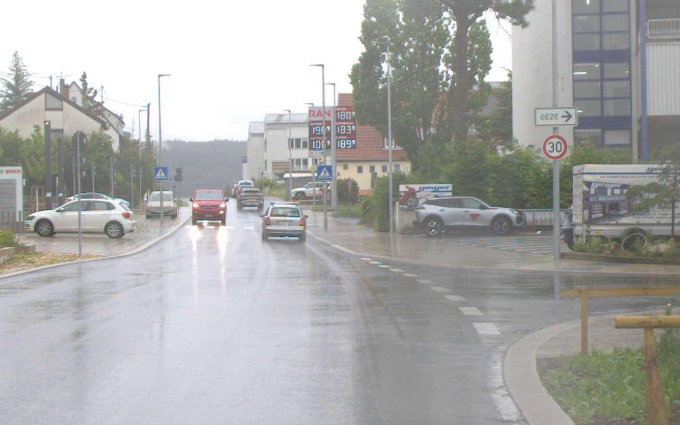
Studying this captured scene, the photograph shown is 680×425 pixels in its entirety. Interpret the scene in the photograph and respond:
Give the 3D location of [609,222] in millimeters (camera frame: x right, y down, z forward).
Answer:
(6358, 251, 42731)

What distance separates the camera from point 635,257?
40509mm

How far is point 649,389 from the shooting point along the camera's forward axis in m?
13.3

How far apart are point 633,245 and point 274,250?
2896 centimetres

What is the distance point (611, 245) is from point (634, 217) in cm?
163

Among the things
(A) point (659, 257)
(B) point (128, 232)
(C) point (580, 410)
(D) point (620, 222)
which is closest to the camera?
(C) point (580, 410)

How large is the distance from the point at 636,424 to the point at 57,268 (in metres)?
28.4

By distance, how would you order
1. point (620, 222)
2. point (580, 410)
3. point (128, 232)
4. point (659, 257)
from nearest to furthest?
1. point (580, 410)
2. point (659, 257)
3. point (620, 222)
4. point (128, 232)

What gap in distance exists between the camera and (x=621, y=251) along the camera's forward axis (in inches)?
1635

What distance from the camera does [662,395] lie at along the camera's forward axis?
1307 cm

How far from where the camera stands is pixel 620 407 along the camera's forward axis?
12.6m

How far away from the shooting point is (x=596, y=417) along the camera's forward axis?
495 inches

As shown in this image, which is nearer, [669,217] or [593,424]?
[593,424]

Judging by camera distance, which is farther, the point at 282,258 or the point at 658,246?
the point at 282,258

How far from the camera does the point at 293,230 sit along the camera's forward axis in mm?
68737

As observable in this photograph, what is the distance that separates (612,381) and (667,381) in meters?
1.18

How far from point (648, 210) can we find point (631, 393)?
99.0 feet

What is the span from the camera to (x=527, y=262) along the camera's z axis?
42.1m

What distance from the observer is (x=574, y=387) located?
14459 millimetres

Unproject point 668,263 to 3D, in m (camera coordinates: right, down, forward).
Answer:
(7.15, 1.11, 39.41)

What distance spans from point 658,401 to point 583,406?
605 mm

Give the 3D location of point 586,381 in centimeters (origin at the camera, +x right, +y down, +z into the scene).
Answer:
(204, 139, 1493)
